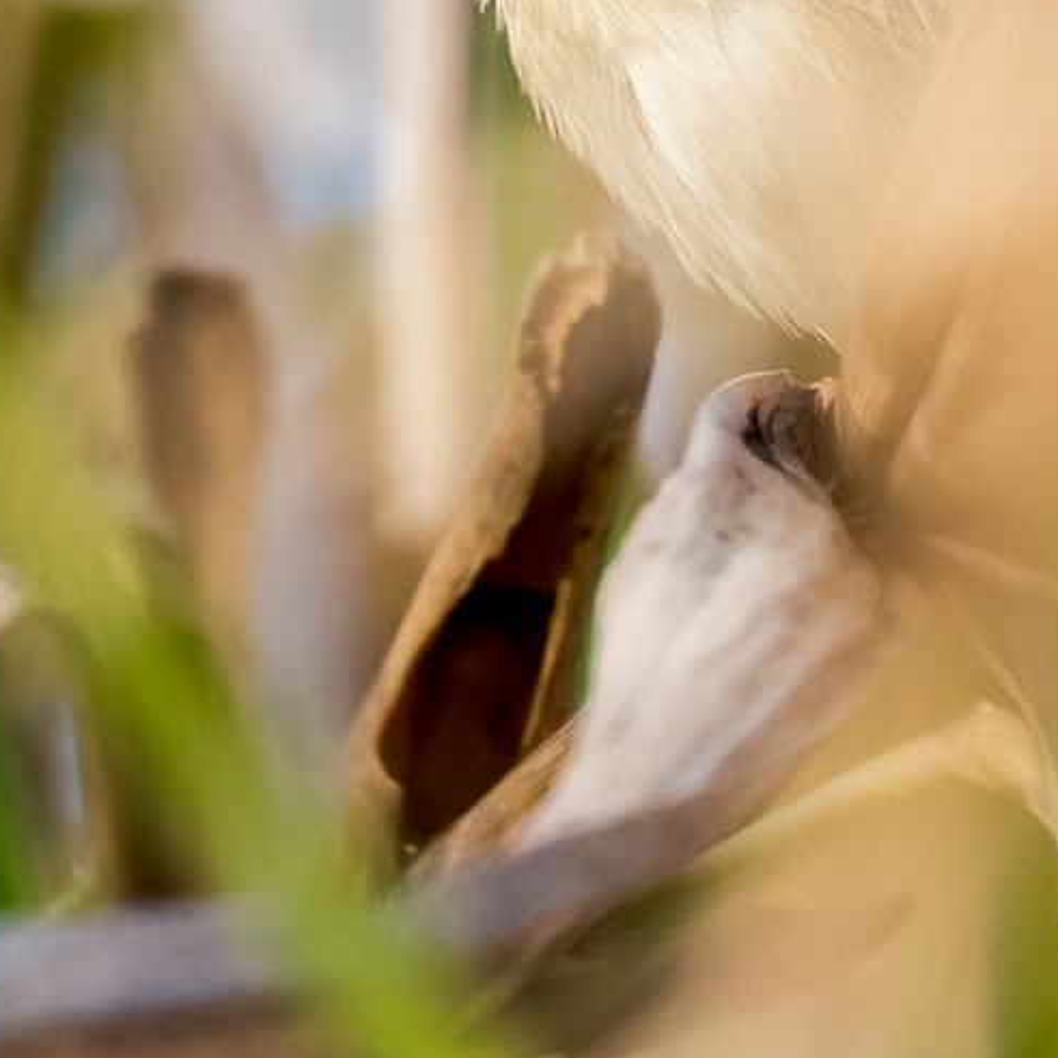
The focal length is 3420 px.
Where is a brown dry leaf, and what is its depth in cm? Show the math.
Position in the image: (509, 559)
Endpoints: (406, 847), (623, 248)
Size in pixels = sqrt((623 - 406)^2 + (847 - 248)^2) = 637 px
Real size: about 3.5 cm
Distance from the camera = focal length * real size / size in pixels = 3420 * 3.5 / 637 = 18.8 cm
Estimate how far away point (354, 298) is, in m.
0.213
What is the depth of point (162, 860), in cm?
19.4
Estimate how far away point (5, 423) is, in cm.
20.1
